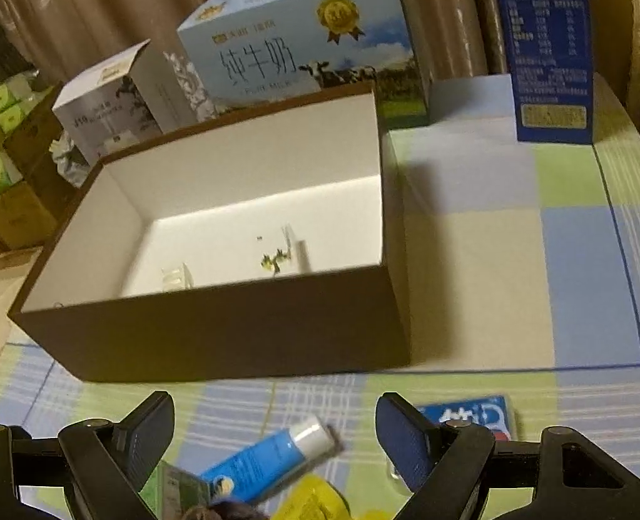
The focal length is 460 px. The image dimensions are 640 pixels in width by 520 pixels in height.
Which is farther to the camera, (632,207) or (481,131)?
(481,131)

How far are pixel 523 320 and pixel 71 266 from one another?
0.437 meters

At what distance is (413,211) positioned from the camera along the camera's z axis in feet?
1.523

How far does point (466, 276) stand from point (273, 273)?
17.1 centimetres

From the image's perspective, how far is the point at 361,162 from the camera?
1.642ft

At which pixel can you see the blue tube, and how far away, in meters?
[270, 460], 0.304 meters

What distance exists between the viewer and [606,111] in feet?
1.574

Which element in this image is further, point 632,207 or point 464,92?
point 464,92

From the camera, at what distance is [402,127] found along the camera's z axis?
0.565 m

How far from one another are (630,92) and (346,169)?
449 millimetres

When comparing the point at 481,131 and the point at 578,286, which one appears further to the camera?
the point at 481,131

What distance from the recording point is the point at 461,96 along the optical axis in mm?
586

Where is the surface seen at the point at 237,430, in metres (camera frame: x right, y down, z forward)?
(-0.064, 0.136, 0.352)

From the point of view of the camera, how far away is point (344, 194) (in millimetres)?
508

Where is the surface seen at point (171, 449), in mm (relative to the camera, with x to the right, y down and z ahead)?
(-122, 157, 353)

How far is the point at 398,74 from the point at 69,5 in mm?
1539

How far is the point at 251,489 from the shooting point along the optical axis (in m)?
0.298

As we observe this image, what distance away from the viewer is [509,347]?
1.090ft
